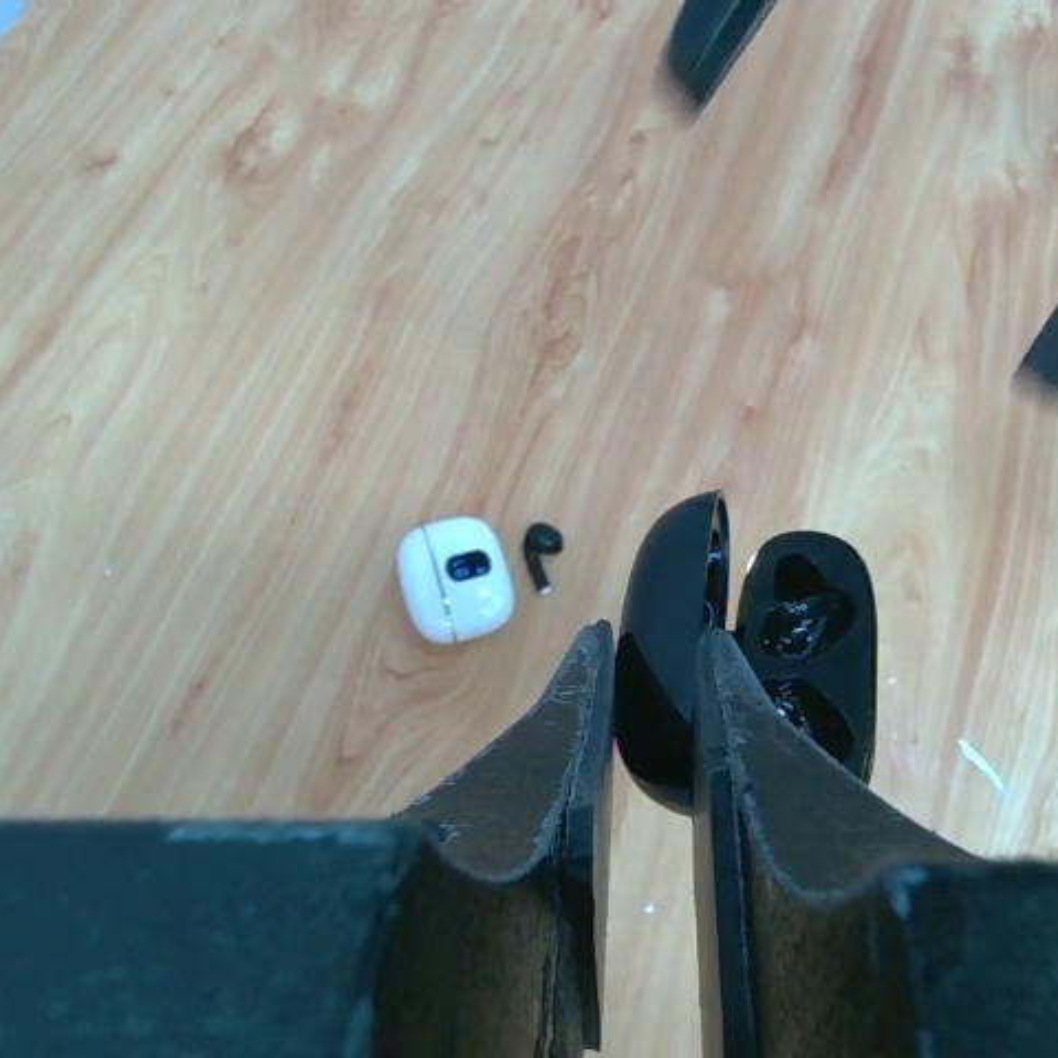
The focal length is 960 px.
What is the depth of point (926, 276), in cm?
53.0
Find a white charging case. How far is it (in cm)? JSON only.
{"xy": [452, 563], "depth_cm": 40.4}
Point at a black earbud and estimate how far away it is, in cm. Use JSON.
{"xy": [543, 541], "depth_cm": 43.0}
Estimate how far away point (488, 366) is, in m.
0.469
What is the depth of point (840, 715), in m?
0.147
